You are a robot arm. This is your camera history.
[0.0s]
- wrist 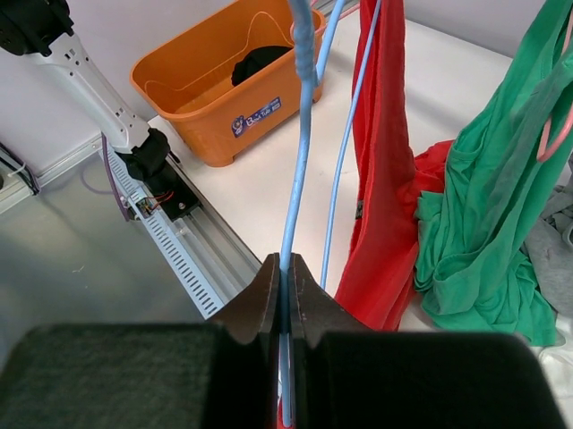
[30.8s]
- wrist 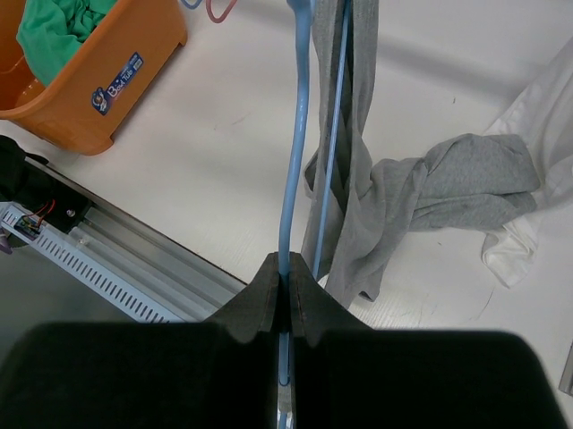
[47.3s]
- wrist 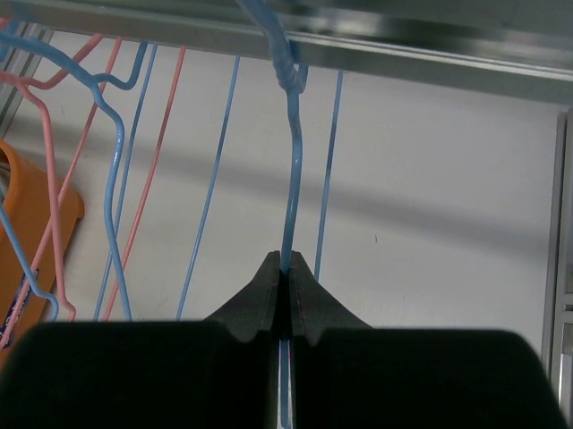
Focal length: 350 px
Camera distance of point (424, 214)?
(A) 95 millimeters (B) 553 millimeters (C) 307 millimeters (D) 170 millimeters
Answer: B
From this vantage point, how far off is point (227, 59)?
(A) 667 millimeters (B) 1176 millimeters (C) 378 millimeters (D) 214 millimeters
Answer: A
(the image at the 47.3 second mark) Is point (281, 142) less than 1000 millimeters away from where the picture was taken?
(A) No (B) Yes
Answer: B
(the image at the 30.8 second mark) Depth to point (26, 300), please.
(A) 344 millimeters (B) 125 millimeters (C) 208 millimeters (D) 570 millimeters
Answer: D
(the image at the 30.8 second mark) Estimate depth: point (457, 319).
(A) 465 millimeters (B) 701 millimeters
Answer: A
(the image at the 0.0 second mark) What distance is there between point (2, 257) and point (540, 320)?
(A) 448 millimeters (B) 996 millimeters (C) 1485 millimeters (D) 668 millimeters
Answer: B
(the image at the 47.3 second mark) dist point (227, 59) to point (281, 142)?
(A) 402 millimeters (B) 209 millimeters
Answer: B
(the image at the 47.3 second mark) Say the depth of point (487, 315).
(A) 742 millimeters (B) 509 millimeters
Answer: B
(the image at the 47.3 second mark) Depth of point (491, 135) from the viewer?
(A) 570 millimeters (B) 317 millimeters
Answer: A
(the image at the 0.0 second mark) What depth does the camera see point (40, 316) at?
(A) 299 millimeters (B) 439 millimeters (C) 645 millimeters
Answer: C
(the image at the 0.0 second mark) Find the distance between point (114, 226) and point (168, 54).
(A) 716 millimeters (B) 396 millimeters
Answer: B
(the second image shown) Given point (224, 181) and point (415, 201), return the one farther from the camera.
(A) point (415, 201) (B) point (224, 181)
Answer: B
